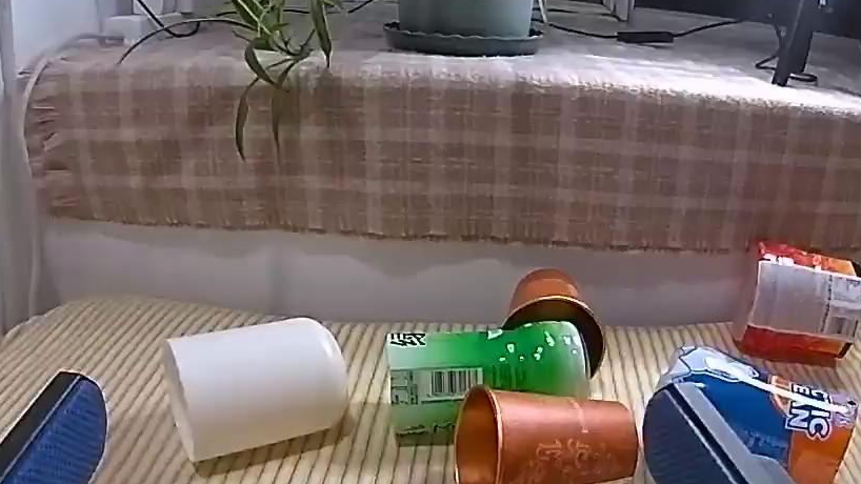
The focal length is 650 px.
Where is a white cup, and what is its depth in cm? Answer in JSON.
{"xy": [257, 403], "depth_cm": 33.3}
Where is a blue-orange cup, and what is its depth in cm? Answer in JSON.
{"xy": [799, 429], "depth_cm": 27.7}
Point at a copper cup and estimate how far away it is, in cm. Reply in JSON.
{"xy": [546, 450], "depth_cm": 28.3}
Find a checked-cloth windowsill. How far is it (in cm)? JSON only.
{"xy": [515, 156], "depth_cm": 46.7}
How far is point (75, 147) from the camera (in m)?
0.50
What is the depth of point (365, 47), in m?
0.55
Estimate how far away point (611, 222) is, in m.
0.47
